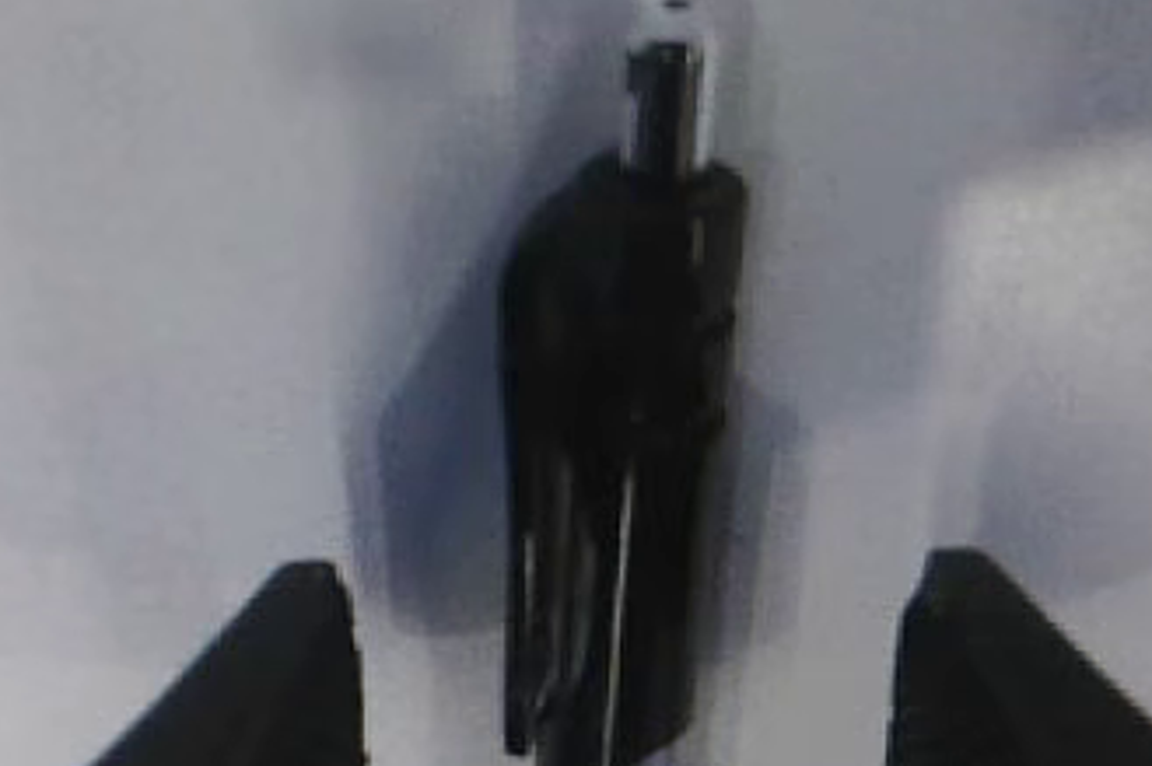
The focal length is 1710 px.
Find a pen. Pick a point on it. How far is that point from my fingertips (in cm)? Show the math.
Where the fingertips would meet: at (619, 608), depth ≈ 12.1 cm
Pen: at (618, 288), depth ≈ 10.8 cm
Forward = object depth - fingertip depth = 10.8 - 12.1 = -1.3 cm
Right of the fingertips ≈ 0.0 cm
Down from the fingertips ≈ -2.3 cm
Distance = sqrt(forward^2 + right^2 + down^2) = sqrt((-1.3)^2 + 0.0^2 + (-2.3)^2) = 2.6 cm
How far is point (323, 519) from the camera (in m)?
0.126
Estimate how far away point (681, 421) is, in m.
0.113
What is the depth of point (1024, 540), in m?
0.128
